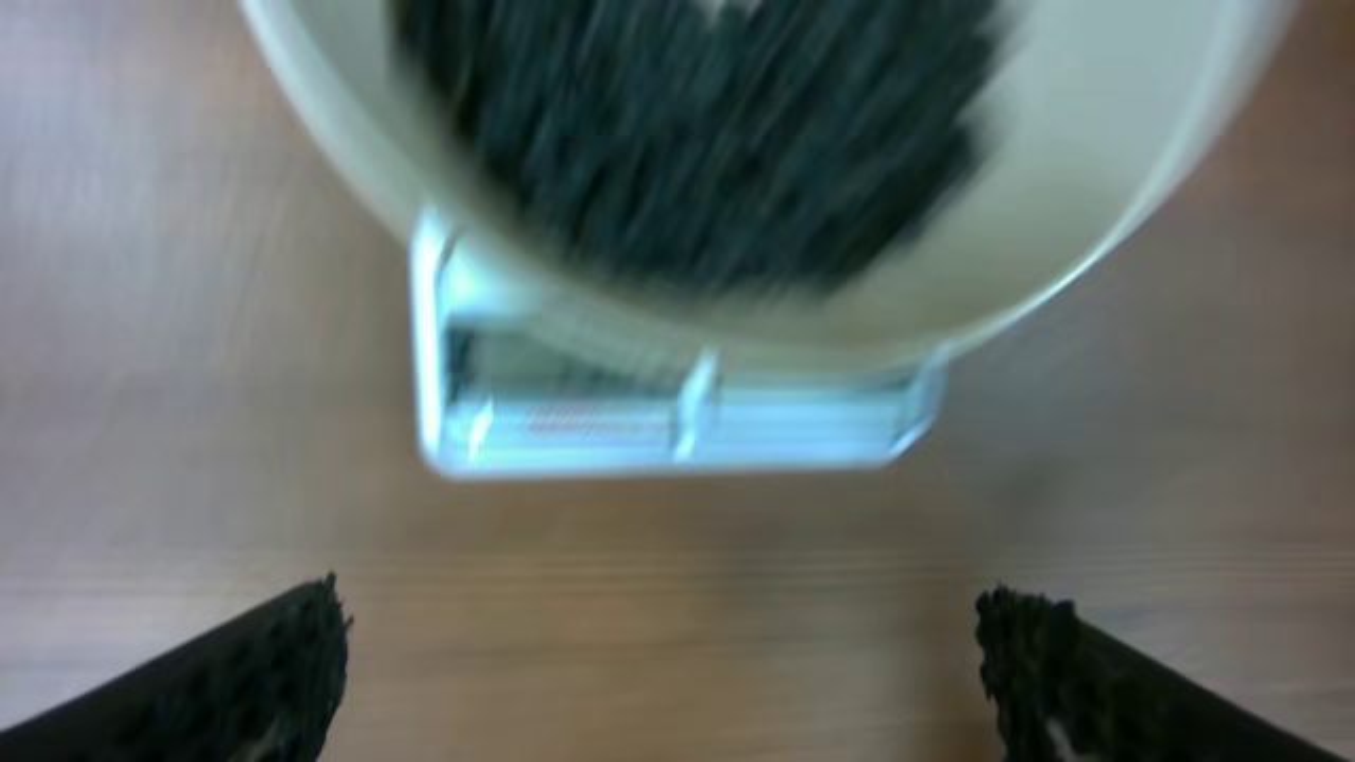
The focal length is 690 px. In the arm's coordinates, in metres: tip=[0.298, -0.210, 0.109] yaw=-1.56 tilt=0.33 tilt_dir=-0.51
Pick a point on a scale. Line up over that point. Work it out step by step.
Scale: at (530, 413)
Going straight down, the gripper lands at: (610, 424)
Error right in the picture ≈ -0.023 m
Error up in the picture ≈ 0.008 m
Picture right, in the arm's axes = (cos(yaw), sin(yaw)) = (cos(-1.56), sin(-1.56)) = (0.011, -1.000)
Picture up, in the arm's axes = (-sin(yaw), cos(yaw)) = (1.000, 0.011)
Move = error right × picture right + error up × picture up = -0.023 × (0.011, -1.000) + 0.008 × (1.000, 0.011) = (0.008, 0.023) m
New position = tip + move = (0.298, -0.210) + (0.008, 0.023) = (0.306, -0.187) m
Length of the move = √(0.008² + 0.023²) = 0.024 m
Already lined up (within 0.02 m)? 0.024 ≥ 0.02, so no
